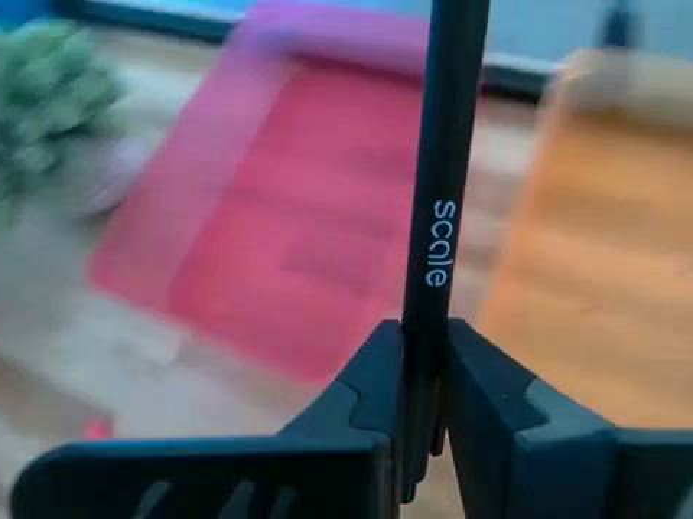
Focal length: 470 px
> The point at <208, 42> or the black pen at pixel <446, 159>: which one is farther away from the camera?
point at <208, 42>
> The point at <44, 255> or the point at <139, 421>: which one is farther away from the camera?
point at <44, 255>
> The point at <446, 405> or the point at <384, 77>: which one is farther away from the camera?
point at <384, 77>
